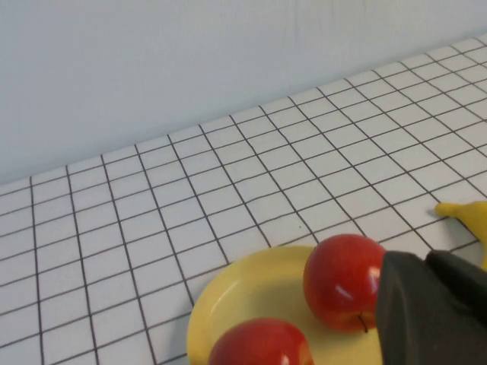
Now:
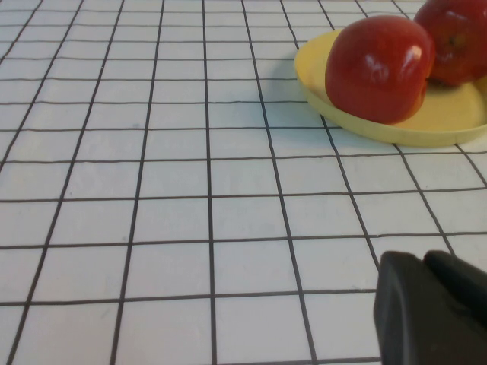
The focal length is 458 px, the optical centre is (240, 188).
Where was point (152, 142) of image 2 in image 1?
out of view
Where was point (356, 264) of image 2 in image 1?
out of view
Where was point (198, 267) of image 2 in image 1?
out of view
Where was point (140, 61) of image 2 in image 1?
out of view
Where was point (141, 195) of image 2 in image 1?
out of view
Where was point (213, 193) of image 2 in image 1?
out of view
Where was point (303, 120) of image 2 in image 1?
out of view
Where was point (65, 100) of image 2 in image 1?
out of view
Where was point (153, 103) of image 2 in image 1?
out of view
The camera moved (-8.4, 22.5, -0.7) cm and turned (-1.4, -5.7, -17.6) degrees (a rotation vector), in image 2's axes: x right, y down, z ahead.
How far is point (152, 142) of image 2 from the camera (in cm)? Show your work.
In image 1: out of view, so can't triangulate
Depth ~ 34.8 cm
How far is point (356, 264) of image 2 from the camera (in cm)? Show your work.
In image 1: out of view, so can't triangulate
Depth ~ 26.4 cm
